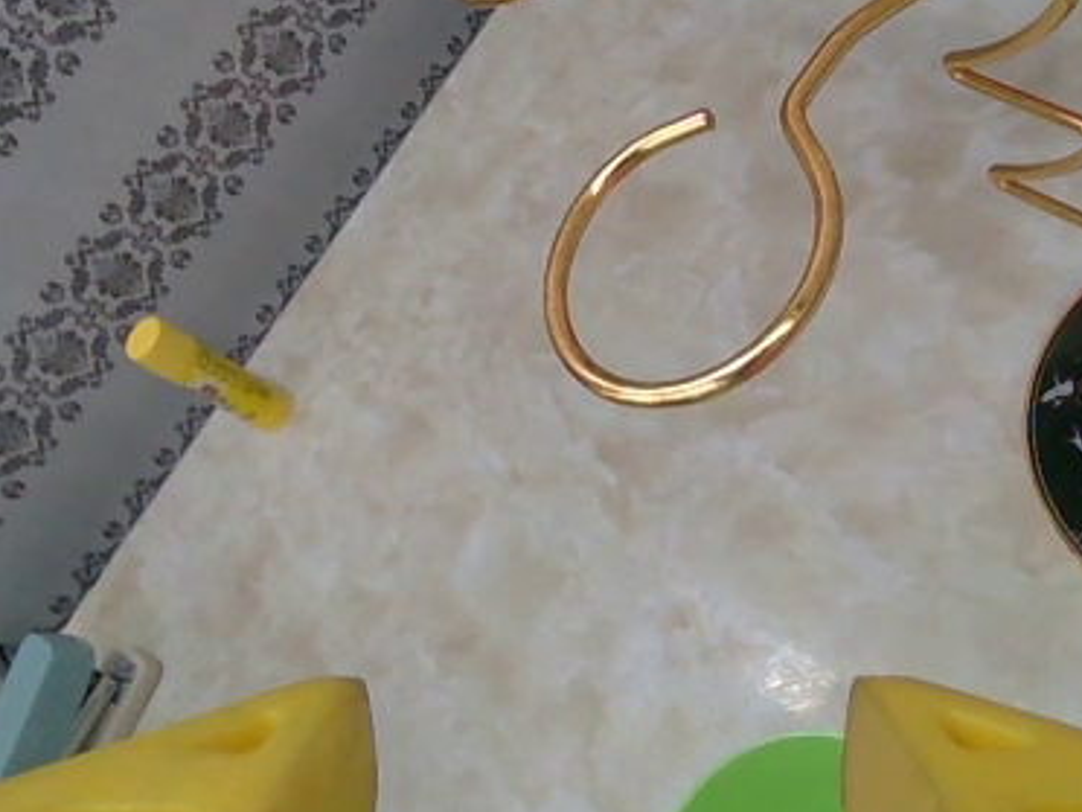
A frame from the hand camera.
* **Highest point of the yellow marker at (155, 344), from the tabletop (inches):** 4.1
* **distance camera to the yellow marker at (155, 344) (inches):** 24.0
